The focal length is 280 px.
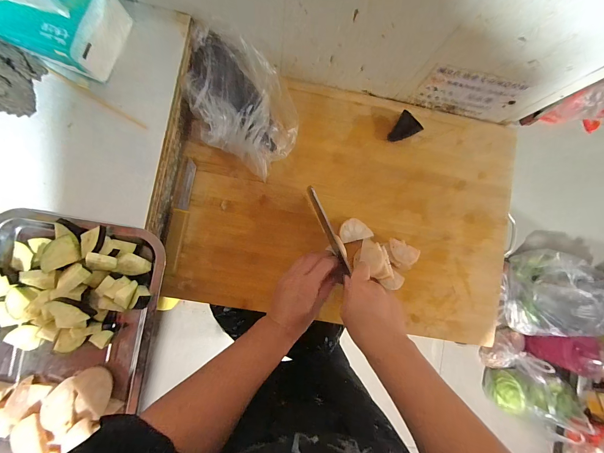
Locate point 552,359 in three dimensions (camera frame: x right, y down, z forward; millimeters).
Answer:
(959, 508, 1052)

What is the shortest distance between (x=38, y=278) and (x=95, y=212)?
9.4 centimetres

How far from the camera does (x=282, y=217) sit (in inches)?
17.65

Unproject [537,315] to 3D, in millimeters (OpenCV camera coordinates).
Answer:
(904, 343, 1055)

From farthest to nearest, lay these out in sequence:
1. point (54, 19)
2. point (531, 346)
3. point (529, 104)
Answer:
point (531, 346)
point (529, 104)
point (54, 19)

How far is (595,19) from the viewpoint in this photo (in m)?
0.29

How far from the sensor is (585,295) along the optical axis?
3.152 feet

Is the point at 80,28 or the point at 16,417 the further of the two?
the point at 16,417

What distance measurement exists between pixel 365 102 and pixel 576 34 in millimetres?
255

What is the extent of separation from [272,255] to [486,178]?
0.40m

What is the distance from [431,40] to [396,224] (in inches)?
10.09

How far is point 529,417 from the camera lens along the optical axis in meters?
0.99

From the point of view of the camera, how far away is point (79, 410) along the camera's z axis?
1.107 feet

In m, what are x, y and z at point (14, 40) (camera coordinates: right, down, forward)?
(-0.316, -0.206, 0.303)

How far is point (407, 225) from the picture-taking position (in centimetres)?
46.1

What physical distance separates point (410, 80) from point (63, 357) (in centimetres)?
60.6

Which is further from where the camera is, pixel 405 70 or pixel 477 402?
pixel 477 402

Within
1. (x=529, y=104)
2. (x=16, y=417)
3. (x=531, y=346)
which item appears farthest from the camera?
(x=531, y=346)

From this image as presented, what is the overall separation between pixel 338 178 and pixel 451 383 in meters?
1.17

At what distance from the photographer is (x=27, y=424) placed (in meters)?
0.32

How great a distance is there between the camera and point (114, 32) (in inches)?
12.84

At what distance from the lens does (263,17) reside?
0.35 m

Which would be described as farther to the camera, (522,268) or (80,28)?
(522,268)
